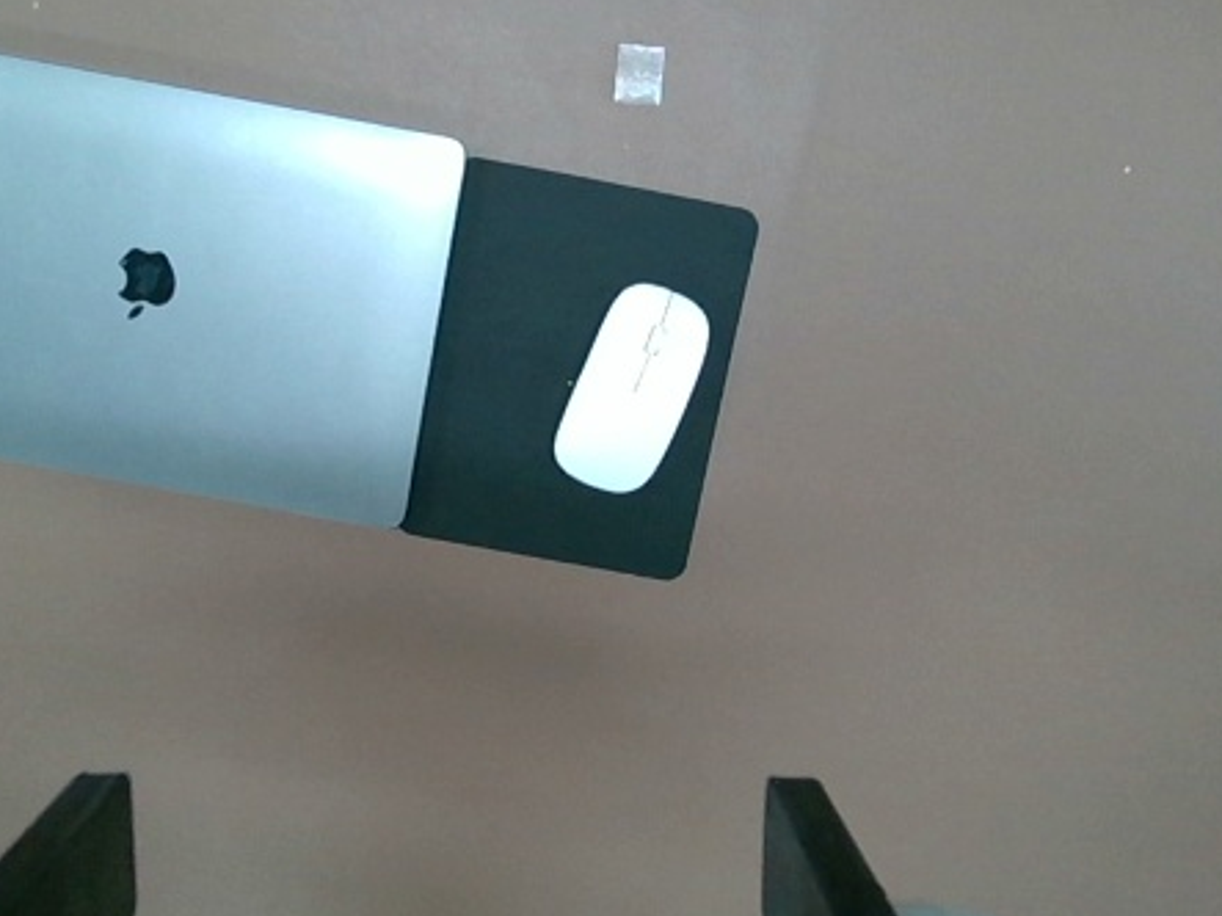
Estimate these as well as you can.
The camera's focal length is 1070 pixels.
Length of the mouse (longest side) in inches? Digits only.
4.5

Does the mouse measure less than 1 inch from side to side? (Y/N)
N.

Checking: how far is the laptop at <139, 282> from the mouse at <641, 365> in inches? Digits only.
10.3

